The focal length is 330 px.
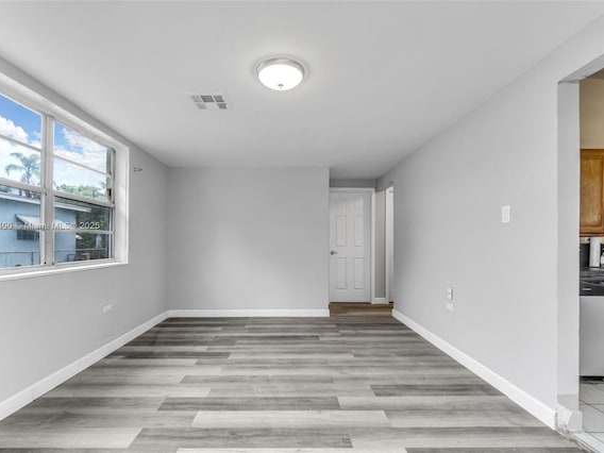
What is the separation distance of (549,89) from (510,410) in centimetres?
214

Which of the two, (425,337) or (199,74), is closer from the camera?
(199,74)

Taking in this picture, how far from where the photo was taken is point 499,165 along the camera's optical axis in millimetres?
2583

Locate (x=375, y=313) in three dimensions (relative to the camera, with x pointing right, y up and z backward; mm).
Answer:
(1212, -1418, -5391)

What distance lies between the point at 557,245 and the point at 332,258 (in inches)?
174

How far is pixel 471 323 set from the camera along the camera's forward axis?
2953mm

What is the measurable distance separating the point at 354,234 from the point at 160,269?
135 inches

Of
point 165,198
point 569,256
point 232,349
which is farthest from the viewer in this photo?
point 165,198

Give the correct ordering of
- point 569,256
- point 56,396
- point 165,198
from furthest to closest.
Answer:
1. point 165,198
2. point 56,396
3. point 569,256

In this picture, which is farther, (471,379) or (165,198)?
(165,198)

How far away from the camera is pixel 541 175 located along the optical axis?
2.14 m

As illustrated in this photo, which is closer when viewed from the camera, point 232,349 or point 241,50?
point 241,50

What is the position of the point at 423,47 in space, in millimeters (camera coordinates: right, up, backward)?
(736, 1082, -1985)

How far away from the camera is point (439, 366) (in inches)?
120

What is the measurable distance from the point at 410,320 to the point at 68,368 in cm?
381

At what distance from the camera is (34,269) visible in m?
2.56

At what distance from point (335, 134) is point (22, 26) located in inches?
103

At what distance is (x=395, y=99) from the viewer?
271cm

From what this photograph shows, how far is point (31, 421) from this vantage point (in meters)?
2.12

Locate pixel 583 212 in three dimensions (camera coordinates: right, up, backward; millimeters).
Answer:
(2434, 125, -2835)

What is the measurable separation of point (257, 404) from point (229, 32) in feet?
7.95

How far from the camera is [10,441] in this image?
1.92 metres

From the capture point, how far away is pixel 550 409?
206 centimetres
